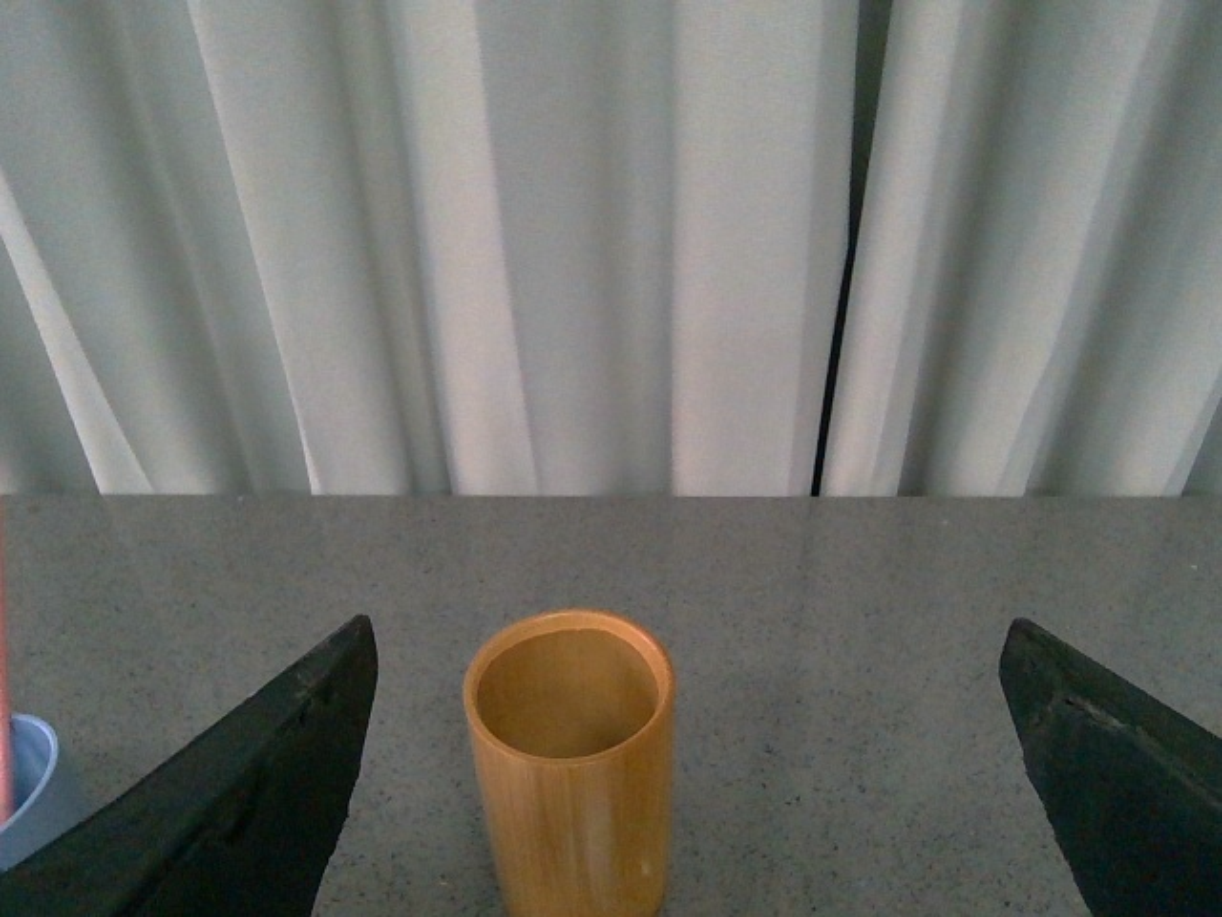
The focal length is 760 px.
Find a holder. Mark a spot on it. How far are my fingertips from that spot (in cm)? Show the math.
Where the fingertips would meet: at (671, 638), depth ≈ 10.0 cm
Holder: at (569, 763), depth ≈ 26.3 cm
Ahead = object depth - fingertip depth = 26.3 - 10.0 = 16.3 cm
Right of the fingertips ≈ -2.2 cm
Down from the fingertips ≈ 8.0 cm
Straight-line distance = √(ahead² + right² + down²) = √(16.3² + (-2.2)² + 8.0²) = 18.3 cm
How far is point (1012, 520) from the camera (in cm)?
63.1
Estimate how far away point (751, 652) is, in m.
0.495
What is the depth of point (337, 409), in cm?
63.7
